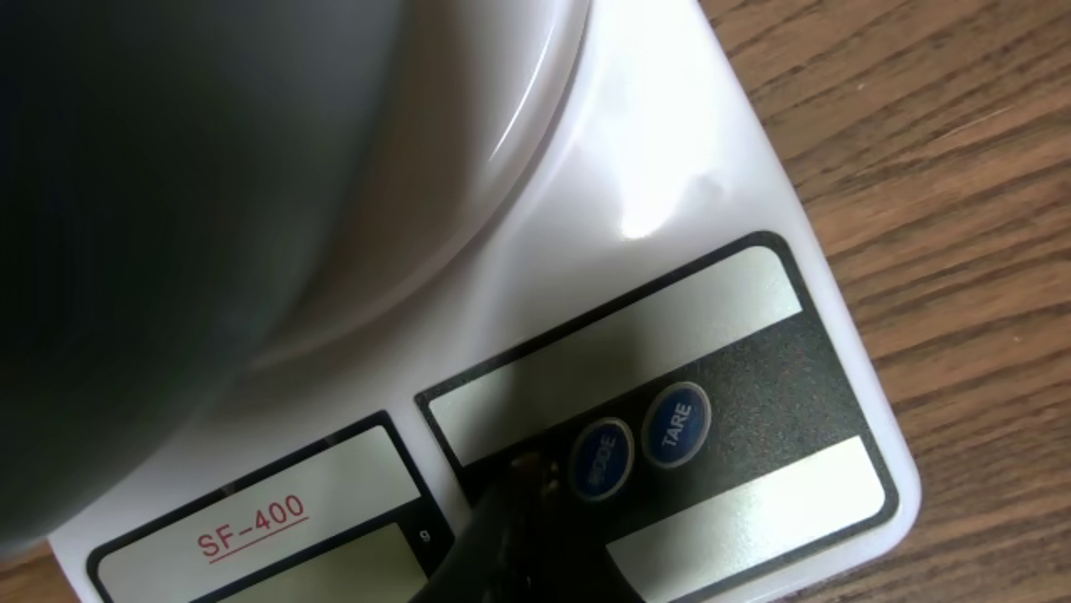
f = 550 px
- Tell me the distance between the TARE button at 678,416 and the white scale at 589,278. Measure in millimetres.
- about 28 mm
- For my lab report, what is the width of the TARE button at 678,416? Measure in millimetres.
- about 11 mm
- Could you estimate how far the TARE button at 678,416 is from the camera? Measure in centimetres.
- about 9.3 cm
